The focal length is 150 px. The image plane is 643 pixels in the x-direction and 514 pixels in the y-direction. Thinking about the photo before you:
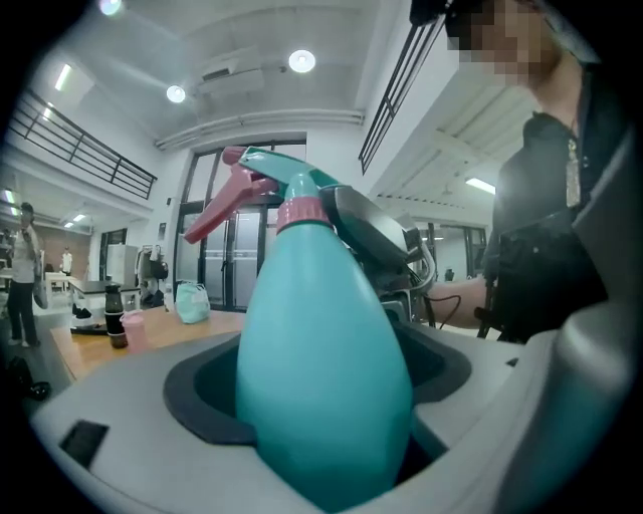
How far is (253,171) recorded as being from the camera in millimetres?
120

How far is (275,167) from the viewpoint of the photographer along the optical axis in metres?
0.120

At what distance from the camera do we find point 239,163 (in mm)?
124

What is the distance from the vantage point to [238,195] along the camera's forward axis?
0.113m

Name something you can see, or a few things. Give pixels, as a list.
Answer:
- spray bottle (322, 362)

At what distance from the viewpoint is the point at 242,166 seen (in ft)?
0.401

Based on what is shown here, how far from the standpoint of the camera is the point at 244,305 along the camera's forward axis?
102.64 inches

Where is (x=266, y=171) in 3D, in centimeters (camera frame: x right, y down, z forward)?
(-4.9, -7.3, 11.8)

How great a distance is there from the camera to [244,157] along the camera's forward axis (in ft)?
0.410

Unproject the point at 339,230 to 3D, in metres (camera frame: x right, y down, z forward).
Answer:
(0.010, -0.016, 0.096)

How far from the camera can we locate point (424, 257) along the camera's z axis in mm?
150
